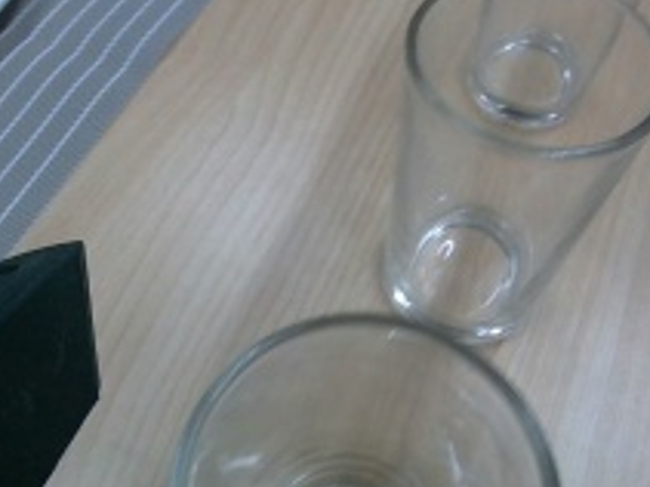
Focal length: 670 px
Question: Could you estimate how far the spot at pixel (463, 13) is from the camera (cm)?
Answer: Approx. 18.1 cm.

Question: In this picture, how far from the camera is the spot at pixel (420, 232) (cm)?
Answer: Approx. 19.4 cm.

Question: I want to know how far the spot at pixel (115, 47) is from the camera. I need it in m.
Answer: Approx. 0.313 m.

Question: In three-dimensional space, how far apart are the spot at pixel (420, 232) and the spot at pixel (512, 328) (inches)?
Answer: Approx. 2.4 in.

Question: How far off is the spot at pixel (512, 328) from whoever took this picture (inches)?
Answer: Approx. 9.0 in.

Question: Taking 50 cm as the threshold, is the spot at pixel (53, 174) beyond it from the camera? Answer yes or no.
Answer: No.

